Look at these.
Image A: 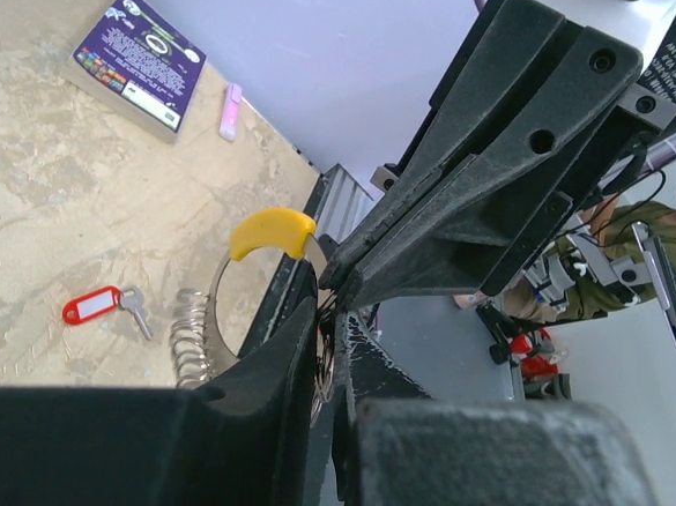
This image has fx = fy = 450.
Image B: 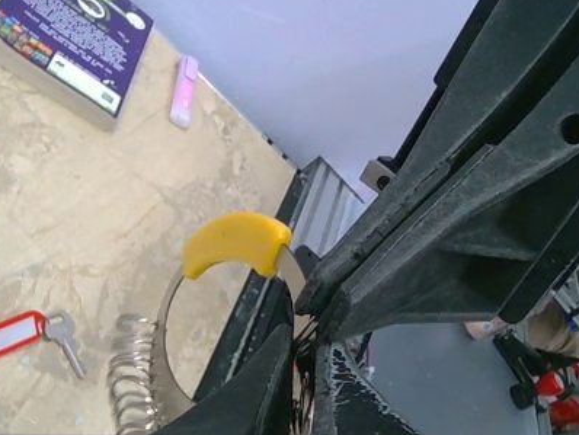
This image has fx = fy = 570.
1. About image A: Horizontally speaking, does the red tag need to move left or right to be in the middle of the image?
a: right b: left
a
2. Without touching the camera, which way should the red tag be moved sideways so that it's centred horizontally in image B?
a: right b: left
a
